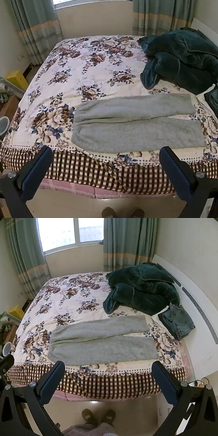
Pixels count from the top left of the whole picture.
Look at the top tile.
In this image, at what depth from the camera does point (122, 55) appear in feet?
3.974

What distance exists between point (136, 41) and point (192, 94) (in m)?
0.912

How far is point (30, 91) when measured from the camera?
1.031m

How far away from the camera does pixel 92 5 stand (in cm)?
132.2

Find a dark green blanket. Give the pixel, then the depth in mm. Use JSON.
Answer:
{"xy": [182, 60], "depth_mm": 849}

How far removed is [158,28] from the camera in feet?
4.885

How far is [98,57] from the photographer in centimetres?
121.1

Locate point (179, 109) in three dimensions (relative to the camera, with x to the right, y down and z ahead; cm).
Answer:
(49.6, 0.1, 81.8)

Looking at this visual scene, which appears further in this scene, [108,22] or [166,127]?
[108,22]

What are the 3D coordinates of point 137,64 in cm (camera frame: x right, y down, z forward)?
(26.3, -40.5, 111.5)

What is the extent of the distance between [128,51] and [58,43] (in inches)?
39.07

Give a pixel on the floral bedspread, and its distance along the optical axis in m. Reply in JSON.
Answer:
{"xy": [83, 71], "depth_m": 1.102}

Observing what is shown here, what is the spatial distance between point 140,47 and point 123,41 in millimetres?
250

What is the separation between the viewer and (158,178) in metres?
0.581

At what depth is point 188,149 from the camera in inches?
25.79

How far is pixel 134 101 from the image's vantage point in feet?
2.876

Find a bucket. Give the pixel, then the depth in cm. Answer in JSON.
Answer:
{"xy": [2, 125], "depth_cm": 113.3}

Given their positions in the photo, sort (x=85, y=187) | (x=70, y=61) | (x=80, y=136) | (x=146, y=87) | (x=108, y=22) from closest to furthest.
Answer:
(x=85, y=187) < (x=80, y=136) < (x=146, y=87) < (x=70, y=61) < (x=108, y=22)

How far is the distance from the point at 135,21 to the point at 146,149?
5.275 feet

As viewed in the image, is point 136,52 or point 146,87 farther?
point 136,52
